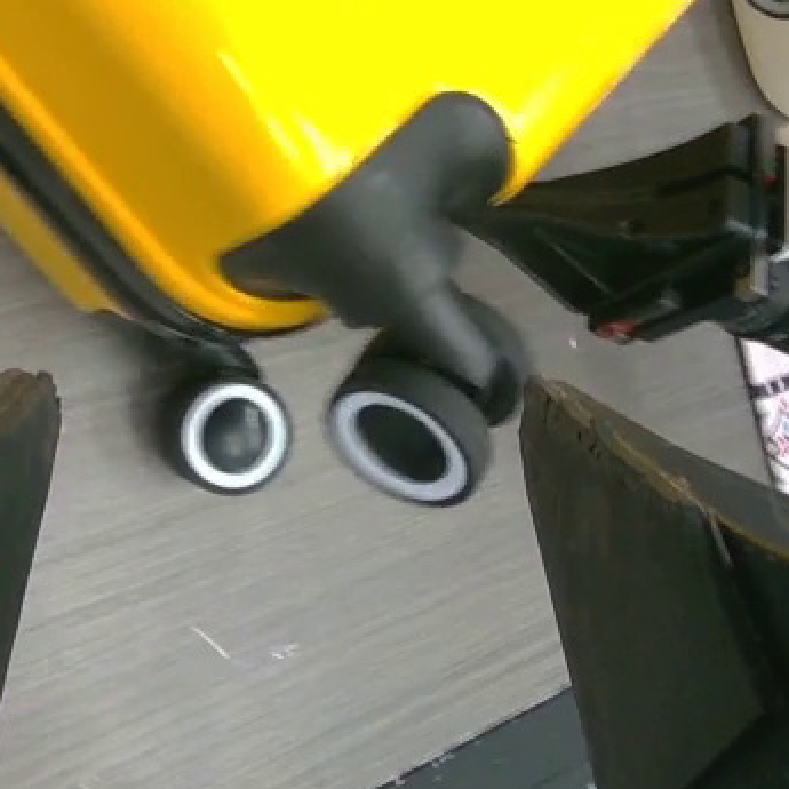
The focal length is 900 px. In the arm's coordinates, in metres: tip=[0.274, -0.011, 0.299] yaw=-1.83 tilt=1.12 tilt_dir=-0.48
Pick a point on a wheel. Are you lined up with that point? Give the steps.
Wheel: pixel (412, 435)
Where the gripper would land if lowered straight down: (22, 430)
Offset right in the picture ≈ 0.087 m
Offset up in the picture ≈ -0.005 m
Picture right, in the arm's axes = (cos(yaw), sin(yaw)) = (cos(-1.83), sin(-1.83)) = (-0.256, -0.967)
Picture up, in the arm's axes = (-sin(yaw), cos(yaw)) = (0.967, -0.256)
Move = offset right × picture right + offset up × picture up = 0.087 × (-0.256, -0.967) + (-0.005) × (0.967, -0.256) = (-0.027, -0.083) m
Goal = tip + move = (0.274, -0.011) + (-0.027, -0.083) = (0.247, -0.094) m
Distance to move = √((-0.027)² + (-0.083)²) = 0.087 m
Lined up (within 0.02 m)? 0.087 ≥ 0.02, so no
